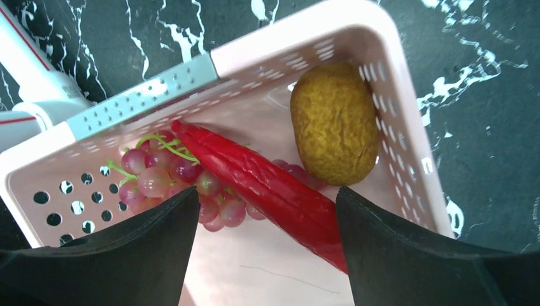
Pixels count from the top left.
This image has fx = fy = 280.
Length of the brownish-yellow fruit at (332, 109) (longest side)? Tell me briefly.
I make the brownish-yellow fruit at (332, 109) about 6.1 centimetres.
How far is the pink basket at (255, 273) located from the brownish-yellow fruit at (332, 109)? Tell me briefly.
~16.1 centimetres
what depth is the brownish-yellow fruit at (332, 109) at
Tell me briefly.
Estimated at 12.8 centimetres.
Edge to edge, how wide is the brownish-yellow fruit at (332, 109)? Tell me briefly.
Just about 3.9 centimetres.
